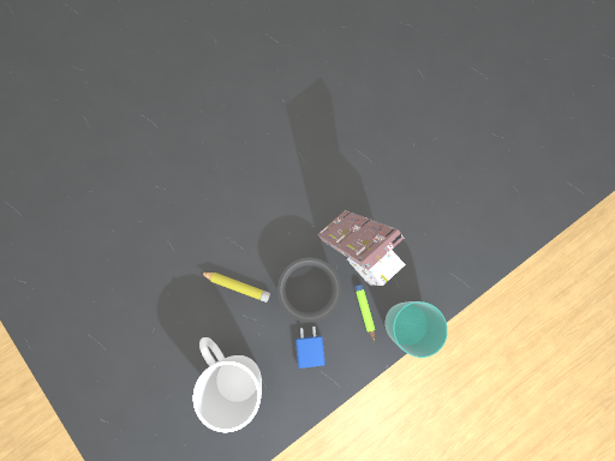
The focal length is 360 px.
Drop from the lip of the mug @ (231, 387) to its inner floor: 3.2 inches
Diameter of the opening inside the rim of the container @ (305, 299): 3.3 inches
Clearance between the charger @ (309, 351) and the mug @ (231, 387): 2.2 inches
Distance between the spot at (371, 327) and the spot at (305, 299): 4.3 inches
